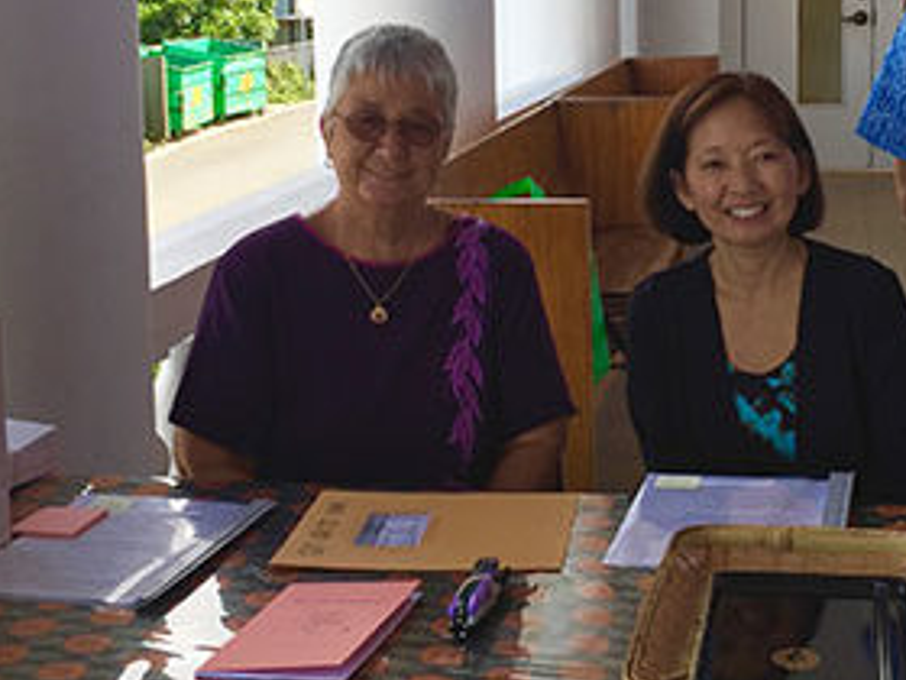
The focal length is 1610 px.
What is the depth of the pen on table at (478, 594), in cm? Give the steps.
Endpoints: (505, 565), (451, 636)
Real span ~ 7.9 cm
Span in the image = sqrt((505 - 451)**2 + (636 - 565)**2) = 89 px
Distance from the camera = focal length * real span / span in the image = 1610 * 7.9 / 89 = 142.9 cm
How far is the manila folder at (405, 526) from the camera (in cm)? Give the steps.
Endpoints: (289, 531), (573, 533)
Real span ~ 28.8 cm
Span in the image = sqrt((573 - 289)**2 + (533 - 531)**2) = 284 px
Distance from the camera = focal length * real span / span in the image = 1610 * 28.8 / 284 = 163.3 cm
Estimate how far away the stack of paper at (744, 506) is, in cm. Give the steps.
Endpoints: (620, 521), (847, 521)
Real span ~ 23.6 cm
Span in the image = 847 - 620 = 227 px
Distance from the camera = focal length * real span / span in the image = 1610 * 23.6 / 227 = 167.4 cm
